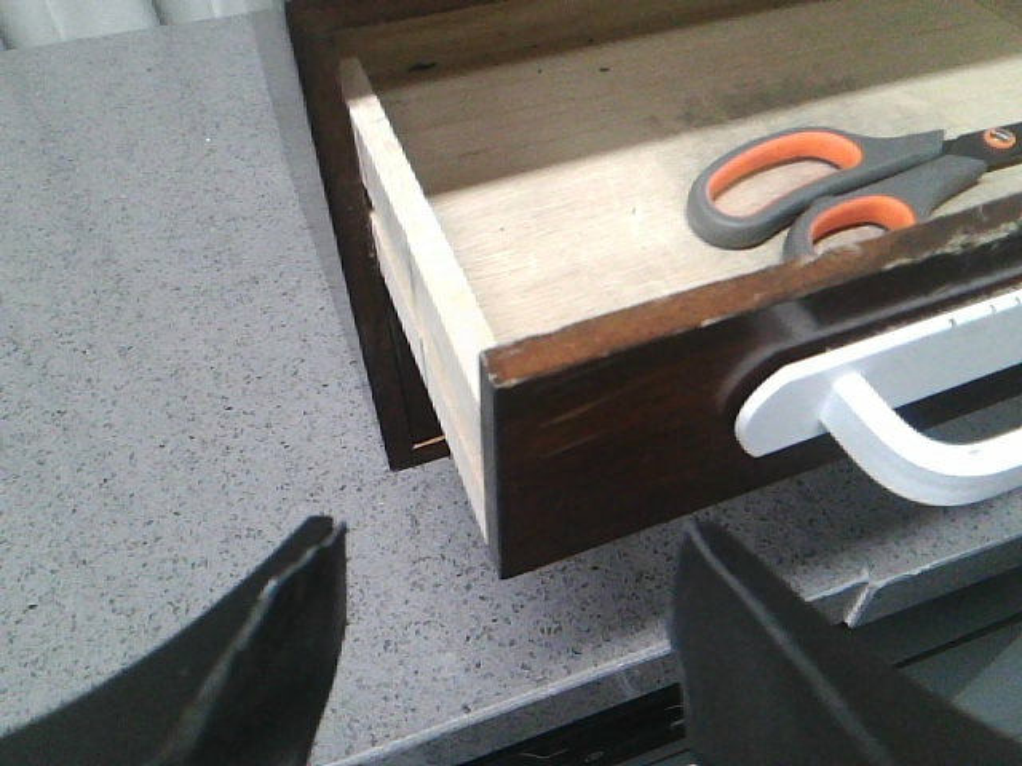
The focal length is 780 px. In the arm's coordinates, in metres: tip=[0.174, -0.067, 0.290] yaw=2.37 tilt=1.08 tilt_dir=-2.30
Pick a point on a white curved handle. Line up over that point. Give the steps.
White curved handle: pixel (931, 471)
Where the gripper would land: below the image
Error right in the image ≈ 0.082 m
Error up in the image ≈ 0.035 m
Image right, in the arm's axes = (cos(yaw), sin(yaw)) = (cos(2.37), sin(2.37)) = (-0.717, 0.697)
Image up, in the arm's axes = (-sin(yaw), cos(yaw)) = (-0.697, -0.717)
Move = error right · image right + error up · image up = 0.082 · (-0.717, 0.697) + 0.035 · (-0.697, -0.717) = (-0.083, 0.032) m
Target = tip + move = (0.174, -0.067) + (-0.083, 0.032) = (0.091, -0.035) m
Length of the move = √((-0.083)² + 0.032²) = 0.089 m
Lined up before moving (within 0.02 m)? 0.089 ≥ 0.02, so no
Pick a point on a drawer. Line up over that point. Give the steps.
Drawer: pixel (513, 150)
Where the gripper would land: below the image
Error right in the image ≈ -0.003 m
Error up in the image ≈ 0.205 m
Image right, in the arm's axes = (cos(yaw), sin(yaw)) = (cos(2.37), sin(2.37)) = (-0.717, 0.697)
Image up, in the arm's axes = (-sin(yaw), cos(yaw)) = (-0.697, -0.717)
Move = error right · image right + error up · image up = -0.003 · (-0.717, 0.697) + 0.205 · (-0.697, -0.717) = (-0.141, -0.149) m
Target = tip + move = (0.174, -0.067) + (-0.141, -0.149) = (0.033, -0.216) m
Length of the move = √((-0.141)² + (-0.149)²) = 0.205 m
Lined up before moving (within 0.02 m)? 0.205 ≥ 0.02, so no
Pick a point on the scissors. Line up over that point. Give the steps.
Scissors: pixel (888, 182)
Where the gripper would land: below the image
Error right in the image ≈ 0.124 m
Error up in the image ≈ 0.169 m
Image right, in the arm's axes = (cos(yaw), sin(yaw)) = (cos(2.37), sin(2.37)) = (-0.717, 0.697)
Image up, in the arm's axes = (-sin(yaw), cos(yaw)) = (-0.697, -0.717)
Move = error right · image right + error up · image up = 0.124 · (-0.717, 0.697) + 0.169 · (-0.697, -0.717) = (-0.207, -0.035) m
Target = tip + move = (0.174, -0.067) + (-0.207, -0.035) = (-0.033, -0.102) m
Length of the move = √((-0.207)² + (-0.035)²) = 0.210 m
Lined up before moving (within 0.02 m)? 0.210 ≥ 0.02, so no
